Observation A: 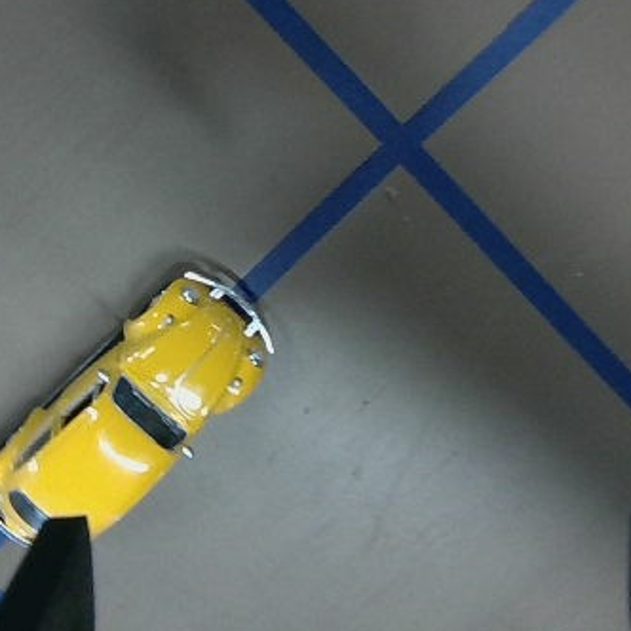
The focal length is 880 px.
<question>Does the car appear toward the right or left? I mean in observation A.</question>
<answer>left</answer>
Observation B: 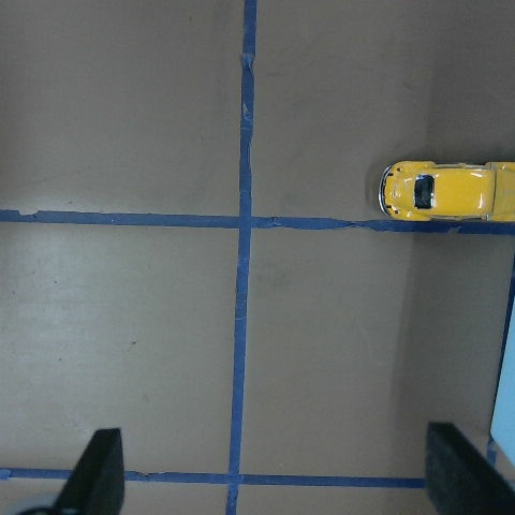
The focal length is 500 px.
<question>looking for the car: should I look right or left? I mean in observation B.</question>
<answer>right</answer>
